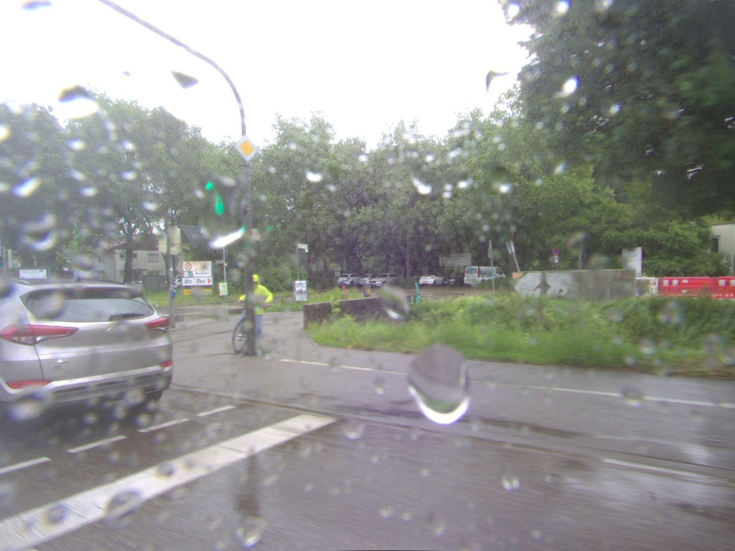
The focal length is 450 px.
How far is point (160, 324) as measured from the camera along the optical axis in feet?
17.0

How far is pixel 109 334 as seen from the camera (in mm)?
4709

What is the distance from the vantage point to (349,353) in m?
9.11

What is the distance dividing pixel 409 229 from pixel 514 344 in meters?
34.3

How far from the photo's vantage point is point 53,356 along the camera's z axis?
434 cm

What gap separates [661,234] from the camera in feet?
90.8

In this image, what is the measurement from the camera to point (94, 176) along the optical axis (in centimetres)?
3957

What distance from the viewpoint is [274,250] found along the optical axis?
42.0 meters

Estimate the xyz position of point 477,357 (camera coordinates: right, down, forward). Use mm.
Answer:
(2007, 1425, 8095)

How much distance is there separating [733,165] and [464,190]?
31.5m

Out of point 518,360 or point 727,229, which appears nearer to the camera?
point 518,360

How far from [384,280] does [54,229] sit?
103ft

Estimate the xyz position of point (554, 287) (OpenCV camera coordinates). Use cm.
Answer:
(656, 41, 1557)

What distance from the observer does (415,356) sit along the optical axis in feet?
28.2

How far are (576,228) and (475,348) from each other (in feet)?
85.6

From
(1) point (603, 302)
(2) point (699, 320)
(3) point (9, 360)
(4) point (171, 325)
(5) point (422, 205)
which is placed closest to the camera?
(3) point (9, 360)

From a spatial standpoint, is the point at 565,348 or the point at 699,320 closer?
the point at 565,348

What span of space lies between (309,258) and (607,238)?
42161mm

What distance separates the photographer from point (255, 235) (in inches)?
369

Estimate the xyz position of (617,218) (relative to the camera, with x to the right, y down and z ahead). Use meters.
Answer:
(16.61, -3.63, 29.39)

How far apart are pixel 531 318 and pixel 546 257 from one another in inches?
2022

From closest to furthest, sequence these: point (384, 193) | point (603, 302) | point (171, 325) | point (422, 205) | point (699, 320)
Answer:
point (171, 325) → point (699, 320) → point (603, 302) → point (422, 205) → point (384, 193)

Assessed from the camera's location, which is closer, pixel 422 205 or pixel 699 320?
pixel 699 320
